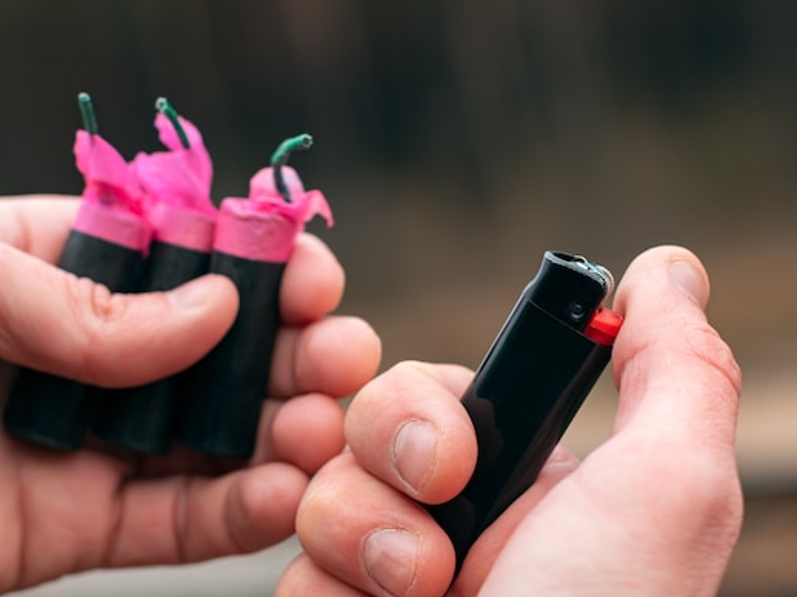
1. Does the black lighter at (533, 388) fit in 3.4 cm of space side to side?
yes
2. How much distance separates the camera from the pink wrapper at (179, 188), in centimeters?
Roughly 37.7 cm.
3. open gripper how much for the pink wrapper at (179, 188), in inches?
Probably around 0.7 in.
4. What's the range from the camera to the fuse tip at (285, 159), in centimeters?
Depth: 36.5 cm.
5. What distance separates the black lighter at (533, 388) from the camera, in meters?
Maybe 0.307 m.
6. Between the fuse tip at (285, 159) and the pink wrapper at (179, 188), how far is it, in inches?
1.1 in
